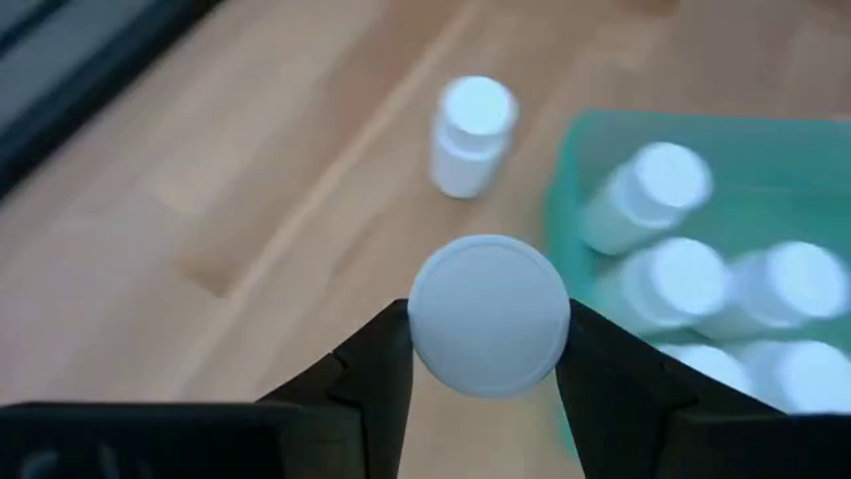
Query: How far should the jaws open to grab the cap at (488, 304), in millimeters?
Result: 34 mm
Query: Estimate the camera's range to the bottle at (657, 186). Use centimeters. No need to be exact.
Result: 20 cm
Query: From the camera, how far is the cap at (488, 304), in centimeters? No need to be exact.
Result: 9 cm
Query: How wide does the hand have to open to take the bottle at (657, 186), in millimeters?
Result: 39 mm
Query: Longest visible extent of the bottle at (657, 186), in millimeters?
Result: 74 mm
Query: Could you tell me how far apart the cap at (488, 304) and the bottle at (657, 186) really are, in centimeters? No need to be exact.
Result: 15 cm
